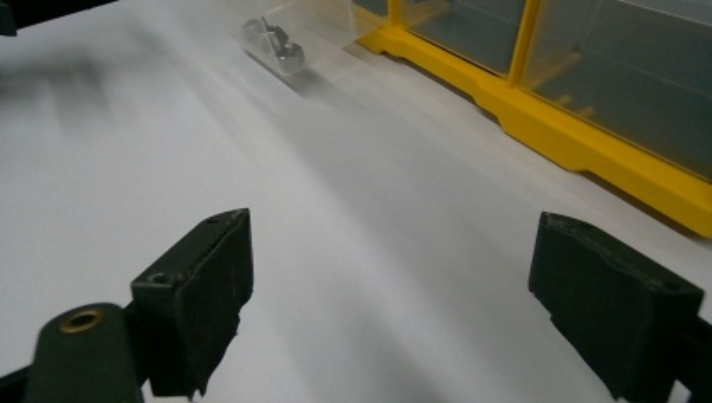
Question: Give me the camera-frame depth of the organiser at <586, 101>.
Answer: 20.1 cm

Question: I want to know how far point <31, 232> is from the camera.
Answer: 23.5 cm

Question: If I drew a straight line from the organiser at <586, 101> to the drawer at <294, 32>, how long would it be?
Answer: 19.3 cm

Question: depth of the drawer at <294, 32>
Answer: 26.0 cm

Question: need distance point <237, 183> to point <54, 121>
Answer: 21.3 cm

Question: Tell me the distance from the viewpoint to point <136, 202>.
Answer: 24.0 cm

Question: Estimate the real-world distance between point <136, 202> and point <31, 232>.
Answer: 6.9 cm

